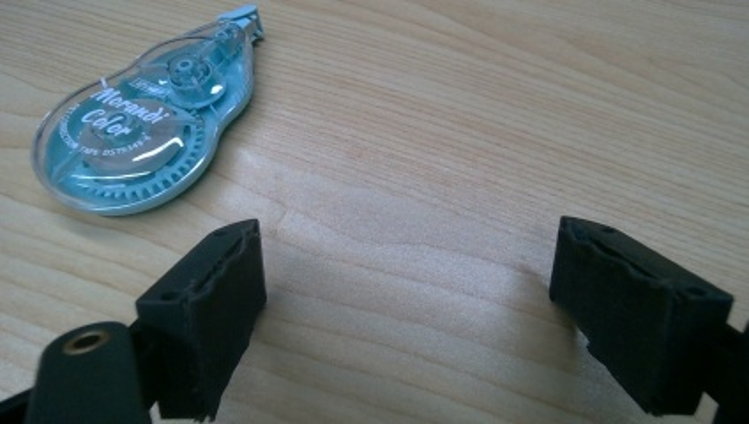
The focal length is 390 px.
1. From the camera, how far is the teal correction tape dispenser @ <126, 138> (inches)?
In this image, the depth of the teal correction tape dispenser @ <126, 138> is roughly 4.4 in.
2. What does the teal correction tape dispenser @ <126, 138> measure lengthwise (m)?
The actual length of the teal correction tape dispenser @ <126, 138> is close to 0.071 m.
